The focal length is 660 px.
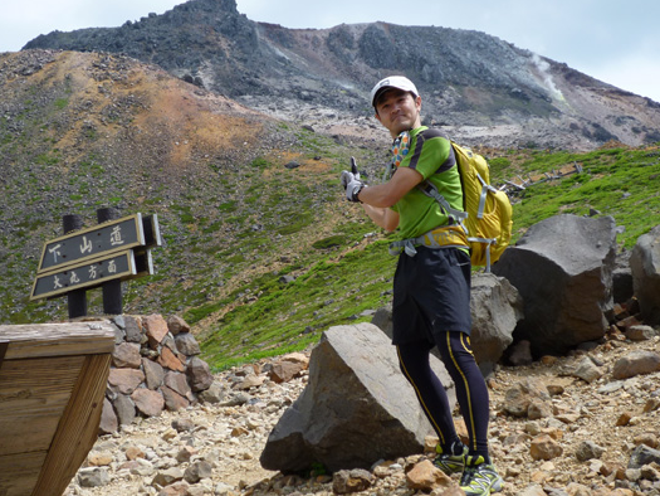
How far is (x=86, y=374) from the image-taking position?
6.77 ft

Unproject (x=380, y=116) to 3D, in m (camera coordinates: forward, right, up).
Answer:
(4.27, 0.33, 0.85)

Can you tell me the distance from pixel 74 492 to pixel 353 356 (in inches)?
119

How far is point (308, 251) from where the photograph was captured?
40.5 m

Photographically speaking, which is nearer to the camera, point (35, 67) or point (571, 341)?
point (571, 341)

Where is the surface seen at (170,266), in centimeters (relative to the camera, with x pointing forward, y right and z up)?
(4328, -1058, -121)

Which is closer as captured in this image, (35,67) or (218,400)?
(218,400)

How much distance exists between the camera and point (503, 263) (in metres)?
8.34

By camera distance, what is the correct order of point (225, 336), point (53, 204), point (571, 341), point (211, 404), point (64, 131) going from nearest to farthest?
point (571, 341)
point (211, 404)
point (225, 336)
point (53, 204)
point (64, 131)

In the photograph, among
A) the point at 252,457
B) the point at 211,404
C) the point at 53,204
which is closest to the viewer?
the point at 252,457

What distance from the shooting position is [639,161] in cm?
3691

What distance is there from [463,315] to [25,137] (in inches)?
2485

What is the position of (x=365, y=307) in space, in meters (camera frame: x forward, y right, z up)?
(19.27, 1.02, -1.74)

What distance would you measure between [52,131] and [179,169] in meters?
13.4

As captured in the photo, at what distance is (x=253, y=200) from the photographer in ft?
168

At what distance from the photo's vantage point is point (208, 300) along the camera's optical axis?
37.3 meters

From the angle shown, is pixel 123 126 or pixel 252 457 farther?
pixel 123 126

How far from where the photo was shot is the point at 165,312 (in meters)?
36.2

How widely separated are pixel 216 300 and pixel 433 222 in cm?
3383

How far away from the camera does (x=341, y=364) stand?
4996mm

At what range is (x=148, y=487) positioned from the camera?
5.64 m

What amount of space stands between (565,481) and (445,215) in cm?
160

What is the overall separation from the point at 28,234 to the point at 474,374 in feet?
163
